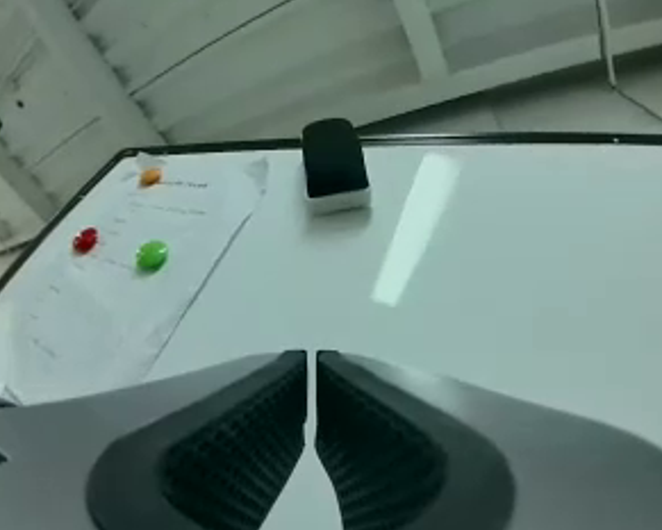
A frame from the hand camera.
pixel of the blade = no blade visible
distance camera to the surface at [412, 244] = 251 millimeters
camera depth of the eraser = 275 millimeters
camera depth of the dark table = not found
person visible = nope
